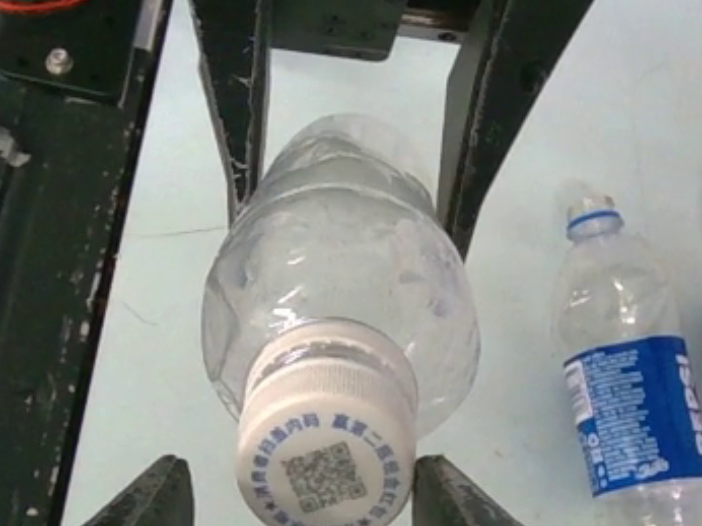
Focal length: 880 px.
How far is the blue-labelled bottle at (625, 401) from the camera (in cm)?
44.0
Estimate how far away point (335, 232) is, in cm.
17.3
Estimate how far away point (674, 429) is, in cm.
43.8
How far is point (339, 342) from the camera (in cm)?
14.6
